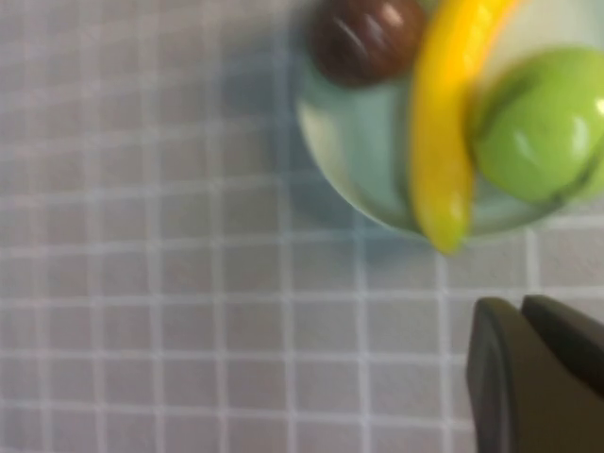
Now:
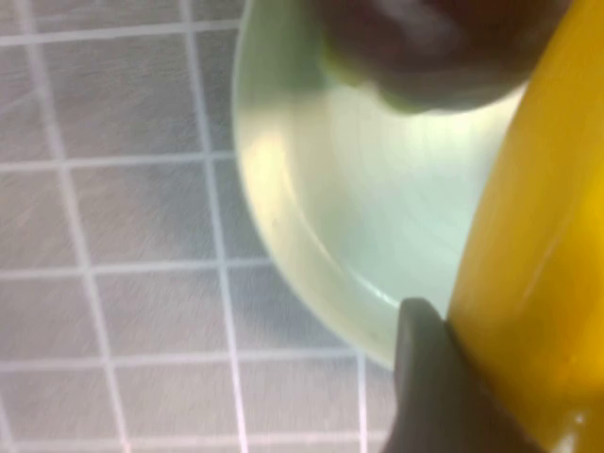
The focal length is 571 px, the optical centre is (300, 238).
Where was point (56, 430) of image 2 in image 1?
[177, 292]
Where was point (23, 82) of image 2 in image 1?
[185, 88]
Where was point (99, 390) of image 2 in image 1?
[203, 263]
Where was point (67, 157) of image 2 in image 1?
[201, 124]
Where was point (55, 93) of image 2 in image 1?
[198, 92]
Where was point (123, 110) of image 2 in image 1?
[229, 98]
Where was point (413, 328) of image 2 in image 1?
on the gripper
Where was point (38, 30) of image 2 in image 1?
[194, 63]
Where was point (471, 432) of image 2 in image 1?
on the gripper
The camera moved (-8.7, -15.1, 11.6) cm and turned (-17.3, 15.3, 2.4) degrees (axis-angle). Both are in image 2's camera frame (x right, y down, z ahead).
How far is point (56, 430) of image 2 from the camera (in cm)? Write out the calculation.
Same point in image 1: (177, 292)
Lens distortion: small
With the camera's turn undone = (177, 292) rotated by (17.3, -15.3, -2.4) degrees = (-3, 123)
Parallax in y = 123 - 430 = -307 px
Pixels from centre = 123 - 238 = -115 px
Depth = (focal length * move down - pixels from centre * move ahead) / parallax = (571 * (-15.1) - (-115) * 11.6) / (-307) = (-8622.1 - (-1334)) / (-307) = -7288.1 / (-307) = 23.7 cm
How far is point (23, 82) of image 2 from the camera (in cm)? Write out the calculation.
Same point in image 1: (185, 88)
Lens distortion: small
With the camera's turn undone = (185, 88) rotated by (17.3, -15.3, -2.4) degrees = (-33, -140)
Parallax in y = -140 - 82 = -222 px
Pixels from centre = -140 - 238 = -378 px
Depth = (focal length * move down - pixels from centre * move ahead) / parallax = (571 * (-15.1) - (-378) * 11.6) / (-222) = (-8622.1 - (-4384.8)) / (-222) = -4237.3 / (-222) = 19.1 cm
